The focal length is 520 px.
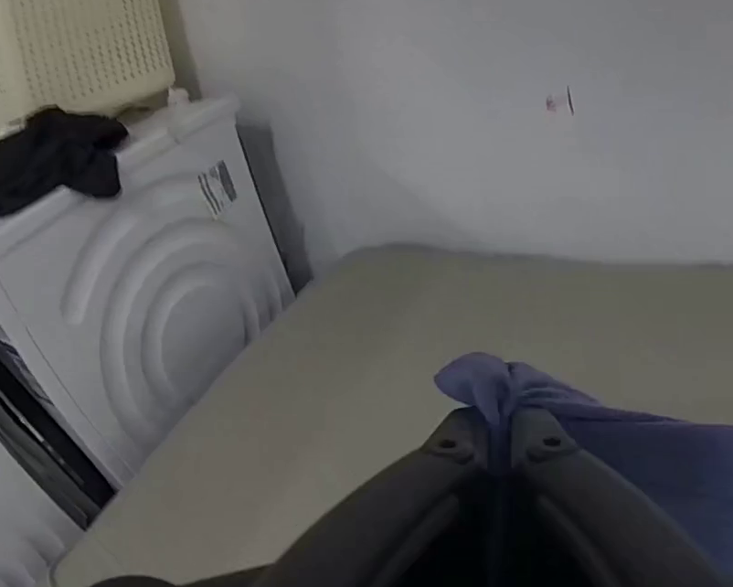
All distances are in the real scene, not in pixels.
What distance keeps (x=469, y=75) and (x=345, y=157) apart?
1.077ft

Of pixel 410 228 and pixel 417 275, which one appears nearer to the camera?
pixel 417 275

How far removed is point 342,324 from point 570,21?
1.930ft

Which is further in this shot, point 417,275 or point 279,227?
point 279,227

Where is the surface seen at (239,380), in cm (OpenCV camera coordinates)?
(-19.3, 13.3, 77.5)

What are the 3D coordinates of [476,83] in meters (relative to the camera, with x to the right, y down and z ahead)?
(0.175, -0.347, 0.797)

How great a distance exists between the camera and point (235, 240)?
3.249 ft

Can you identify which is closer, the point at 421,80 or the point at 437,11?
the point at 437,11

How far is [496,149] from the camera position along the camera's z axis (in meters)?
0.847

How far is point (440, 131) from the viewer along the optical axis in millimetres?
886

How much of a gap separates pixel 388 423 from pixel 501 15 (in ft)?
2.041

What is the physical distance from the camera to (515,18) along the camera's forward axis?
69.9cm

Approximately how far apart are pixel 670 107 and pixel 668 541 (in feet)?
2.561

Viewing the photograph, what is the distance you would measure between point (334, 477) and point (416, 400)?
144 millimetres

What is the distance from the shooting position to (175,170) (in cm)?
85.1

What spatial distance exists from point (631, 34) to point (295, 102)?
66.5cm

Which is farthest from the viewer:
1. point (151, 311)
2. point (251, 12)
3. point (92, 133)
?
point (251, 12)

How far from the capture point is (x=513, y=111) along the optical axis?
791 mm

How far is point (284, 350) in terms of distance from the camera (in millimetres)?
808

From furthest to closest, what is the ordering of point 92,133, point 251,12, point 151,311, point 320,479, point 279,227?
1. point 279,227
2. point 251,12
3. point 151,311
4. point 92,133
5. point 320,479

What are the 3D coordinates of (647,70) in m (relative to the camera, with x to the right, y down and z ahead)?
(0.409, -0.327, 0.637)

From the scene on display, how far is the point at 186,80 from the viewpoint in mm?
1154

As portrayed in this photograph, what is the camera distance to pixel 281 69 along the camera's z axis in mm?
989
